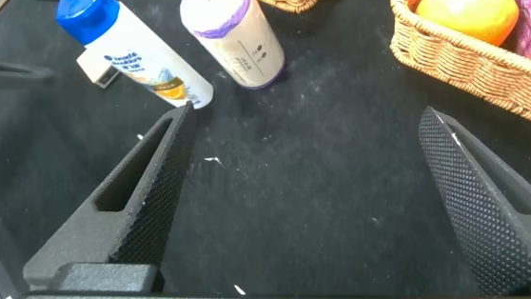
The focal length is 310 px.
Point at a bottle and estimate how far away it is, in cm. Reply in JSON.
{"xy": [97, 19], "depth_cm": 22.7}
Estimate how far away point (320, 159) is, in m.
0.298
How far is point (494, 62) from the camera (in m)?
0.225
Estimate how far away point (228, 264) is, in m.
0.291
